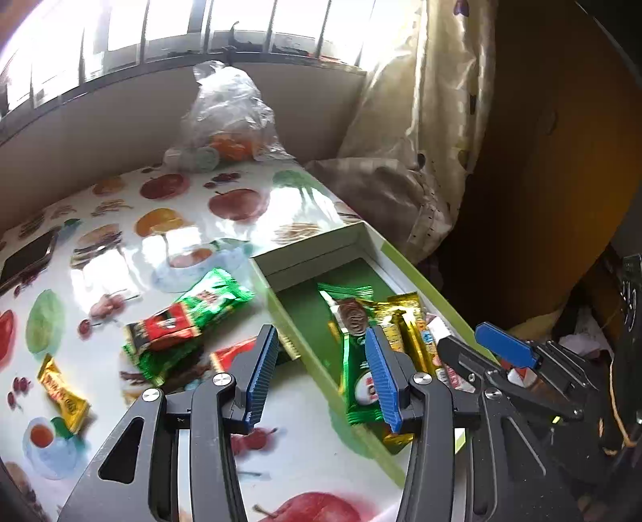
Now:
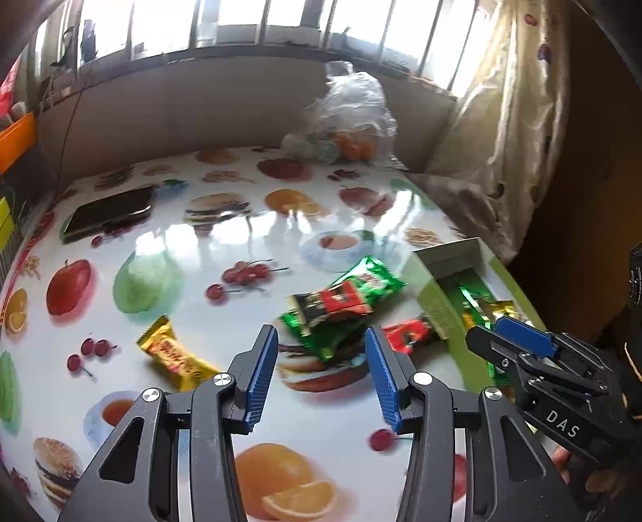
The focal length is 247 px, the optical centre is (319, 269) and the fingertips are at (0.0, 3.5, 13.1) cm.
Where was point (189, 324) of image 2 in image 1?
[68, 359]
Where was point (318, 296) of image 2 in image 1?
[143, 325]
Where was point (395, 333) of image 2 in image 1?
[227, 357]
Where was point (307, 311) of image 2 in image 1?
[136, 340]
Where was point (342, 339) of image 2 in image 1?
[172, 366]
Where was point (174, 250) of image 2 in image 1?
[60, 292]
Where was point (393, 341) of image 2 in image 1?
[224, 366]
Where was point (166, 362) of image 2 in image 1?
[50, 392]
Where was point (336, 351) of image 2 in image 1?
[167, 378]
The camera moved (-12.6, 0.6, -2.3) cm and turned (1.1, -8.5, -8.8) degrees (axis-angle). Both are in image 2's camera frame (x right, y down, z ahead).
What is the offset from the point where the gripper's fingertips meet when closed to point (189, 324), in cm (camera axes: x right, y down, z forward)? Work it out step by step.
In image 1: (68, 359)
Lens distortion: too large to triangulate
Estimated depth ≈ 19.3 cm
Right of the camera ≈ -11.4 cm
Down from the camera ≈ 4.8 cm
From the fingertips = (right, down, depth) − fingertips = (-11.4, 4.8, 19.3) − (0.0, 3.5, 13.1) = (-11.4, 1.3, 6.2) cm
Is that point where the fingertips would close? no
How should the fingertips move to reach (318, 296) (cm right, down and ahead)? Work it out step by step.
In image 1: (143, 325)
Lens distortion: too large to triangulate
Estimated depth ≈ 20.7 cm
Right of the camera = (x − centre x) × depth ÷ focal length = (318 − 319) × 20.7 ÷ 247 = -0.1 cm
Down from the camera = (y − centre y) × depth ÷ focal length = (296 − 269) × 20.7 ÷ 247 = 2.3 cm
From the fingertips = (right, down, depth) − fingertips = (-0.1, 2.3, 20.7) − (0.0, 3.5, 13.1) = (-0.1, -1.2, 7.6) cm
Is that point where the fingertips would close? no
